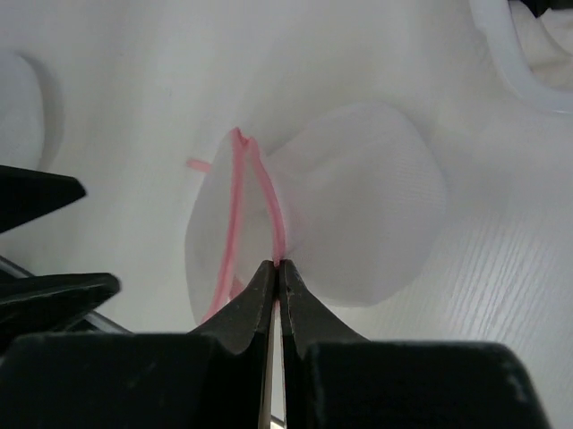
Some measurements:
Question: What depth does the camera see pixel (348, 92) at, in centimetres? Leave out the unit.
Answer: 31.8

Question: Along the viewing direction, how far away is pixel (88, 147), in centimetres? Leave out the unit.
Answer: 42.2

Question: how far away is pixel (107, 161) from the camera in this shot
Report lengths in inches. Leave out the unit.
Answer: 16.2

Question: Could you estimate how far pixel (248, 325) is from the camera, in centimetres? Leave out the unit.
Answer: 8.0

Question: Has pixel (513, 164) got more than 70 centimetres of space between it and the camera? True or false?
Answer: false

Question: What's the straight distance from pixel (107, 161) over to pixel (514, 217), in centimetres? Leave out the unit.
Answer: 42.0

